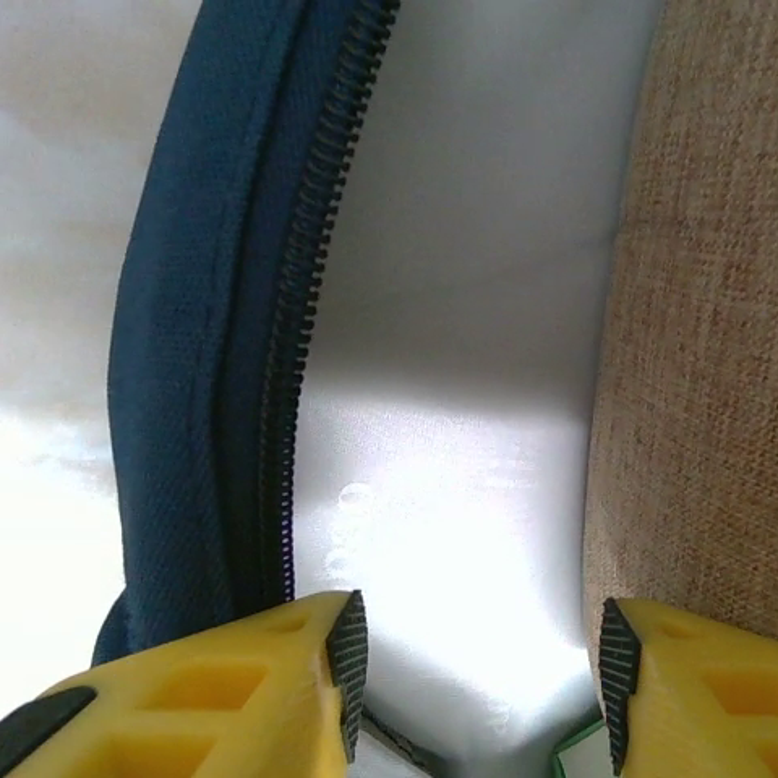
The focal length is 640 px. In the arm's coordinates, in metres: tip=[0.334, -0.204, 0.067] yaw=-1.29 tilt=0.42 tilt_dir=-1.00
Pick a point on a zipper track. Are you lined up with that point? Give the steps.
Zipper track: pixel (333, 128)
Where the gripper would land: (389, 477)
Error right in the picture ≈ -0.014 m
Error up in the picture ≈ 0.068 m
Picture right, in the arm's axes = (cos(yaw), sin(yaw)) = (cos(-1.29), sin(-1.29)) = (0.277, -0.961)
Picture up, in the arm's axes = (-sin(yaw), cos(yaw)) = (0.961, 0.277)
Move = error right × picture right + error up × picture up = -0.014 × (0.277, -0.961) + 0.068 × (0.961, 0.277) = (0.061, 0.032) m
Target = tip + move = (0.334, -0.204) + (0.061, 0.032) = (0.395, -0.172) m
Distance to move = √(0.061² + 0.032²) = 0.069 m
Lined up (within 0.02 m)? 0.069 ≥ 0.02, so no
